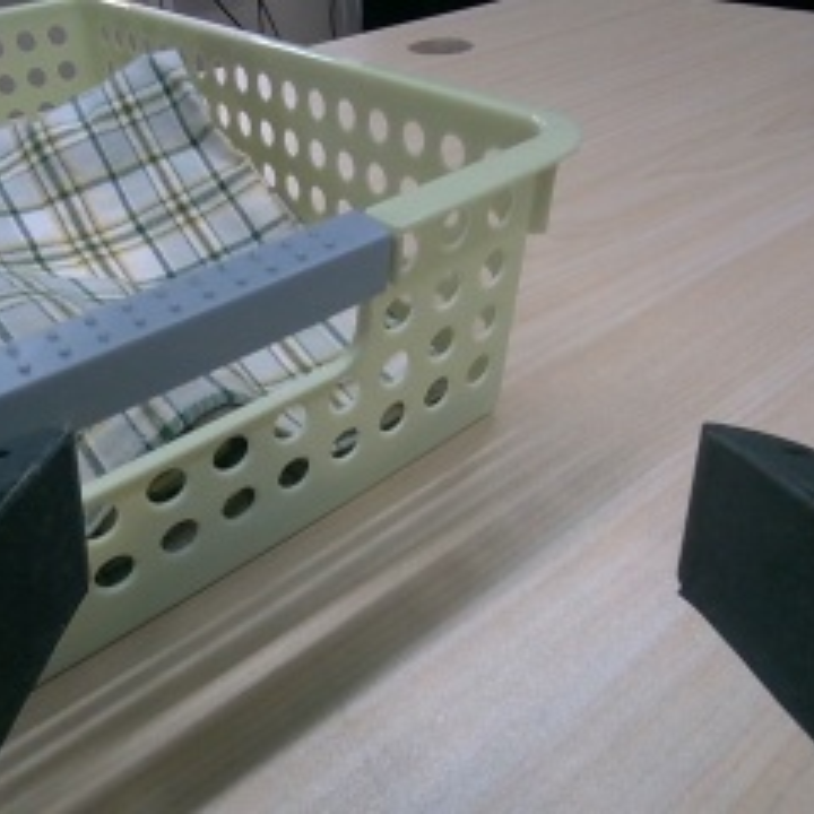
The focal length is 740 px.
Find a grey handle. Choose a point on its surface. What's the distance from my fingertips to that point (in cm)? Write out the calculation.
Where the fingertips would meet: at (388, 456), depth ≈ 11.4 cm
Grey handle: at (113, 357), depth ≈ 10.7 cm
Ahead = object depth - fingertip depth = 10.7 - 11.4 = -0.7 cm
Right of the fingertips ≈ -4.0 cm
Down from the fingertips ≈ -1.5 cm
Total distance = √(ahead² + right² + down²) = √((-0.7)² + (-4.0)² + (-1.5)²) = 4.3 cm
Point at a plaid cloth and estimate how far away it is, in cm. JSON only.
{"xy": [28, 222], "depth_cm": 23.6}
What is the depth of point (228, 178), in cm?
25.0
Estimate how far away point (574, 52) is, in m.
0.517
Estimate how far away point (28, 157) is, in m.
0.247
